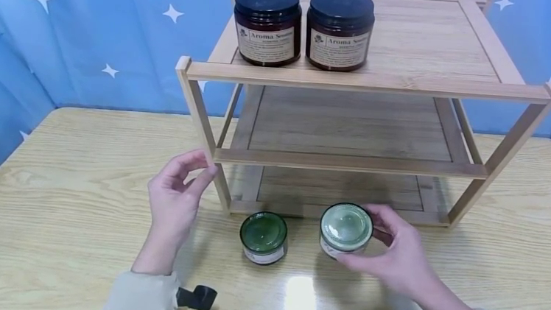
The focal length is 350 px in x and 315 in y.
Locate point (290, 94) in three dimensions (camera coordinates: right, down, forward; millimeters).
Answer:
(21, -98, 500)

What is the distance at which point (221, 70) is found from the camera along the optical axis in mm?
314

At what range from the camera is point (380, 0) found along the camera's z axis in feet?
1.32

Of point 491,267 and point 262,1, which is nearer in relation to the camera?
point 262,1

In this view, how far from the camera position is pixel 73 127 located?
2.261ft

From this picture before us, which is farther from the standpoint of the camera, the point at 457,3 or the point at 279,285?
the point at 279,285

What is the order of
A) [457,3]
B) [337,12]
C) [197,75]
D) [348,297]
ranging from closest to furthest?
1. [337,12]
2. [197,75]
3. [457,3]
4. [348,297]

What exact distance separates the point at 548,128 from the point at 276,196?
52.7cm

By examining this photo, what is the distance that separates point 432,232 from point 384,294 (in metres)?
0.13

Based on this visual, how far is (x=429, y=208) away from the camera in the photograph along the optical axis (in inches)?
20.70

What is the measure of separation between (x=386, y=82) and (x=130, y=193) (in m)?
0.46

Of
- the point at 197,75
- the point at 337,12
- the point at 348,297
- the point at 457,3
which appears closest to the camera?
the point at 337,12

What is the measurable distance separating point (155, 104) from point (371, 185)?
0.45 meters

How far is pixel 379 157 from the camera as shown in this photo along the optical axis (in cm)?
42.5

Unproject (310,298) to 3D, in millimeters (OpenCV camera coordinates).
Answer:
(46, 200, 464)

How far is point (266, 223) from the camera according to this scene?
46.9 cm

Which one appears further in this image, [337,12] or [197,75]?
[197,75]

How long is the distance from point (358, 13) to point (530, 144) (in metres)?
0.55

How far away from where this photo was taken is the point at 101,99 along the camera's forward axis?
0.71 m

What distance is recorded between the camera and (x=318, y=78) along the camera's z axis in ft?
1.01

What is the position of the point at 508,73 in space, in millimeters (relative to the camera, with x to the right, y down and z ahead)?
(226, -86, 307)

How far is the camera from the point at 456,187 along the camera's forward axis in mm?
561

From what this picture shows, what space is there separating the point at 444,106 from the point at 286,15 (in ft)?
1.00
